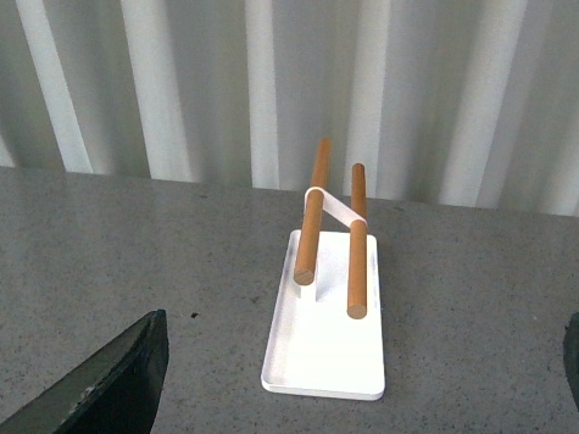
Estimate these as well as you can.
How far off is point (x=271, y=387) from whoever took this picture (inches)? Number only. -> 16.1
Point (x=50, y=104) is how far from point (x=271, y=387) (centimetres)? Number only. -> 53.9
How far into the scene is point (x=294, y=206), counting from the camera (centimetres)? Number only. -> 69.5
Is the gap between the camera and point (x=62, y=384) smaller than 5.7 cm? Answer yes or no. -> no
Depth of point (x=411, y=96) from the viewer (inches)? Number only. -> 24.9
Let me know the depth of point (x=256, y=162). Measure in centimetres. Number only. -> 72.0
